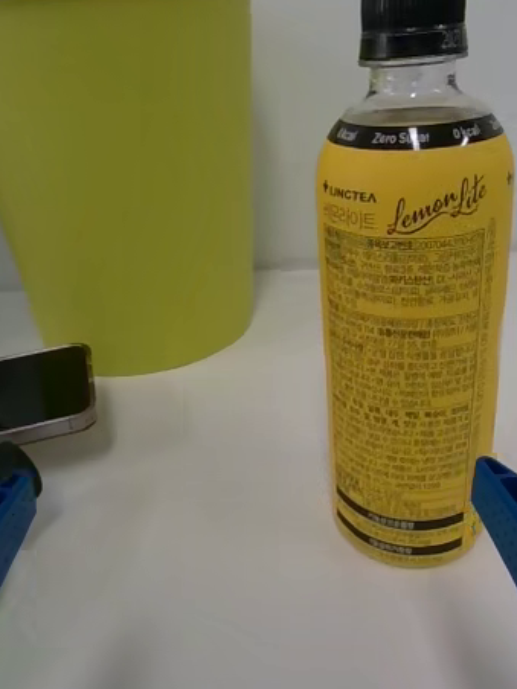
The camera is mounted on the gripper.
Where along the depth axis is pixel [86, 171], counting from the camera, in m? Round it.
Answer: 0.32 m
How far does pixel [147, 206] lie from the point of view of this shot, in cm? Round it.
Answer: 34 cm
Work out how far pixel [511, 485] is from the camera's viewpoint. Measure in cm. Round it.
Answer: 13 cm
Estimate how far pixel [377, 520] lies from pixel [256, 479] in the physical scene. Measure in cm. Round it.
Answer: 8 cm
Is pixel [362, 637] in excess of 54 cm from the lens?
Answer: nope
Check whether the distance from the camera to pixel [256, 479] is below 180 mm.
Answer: nope
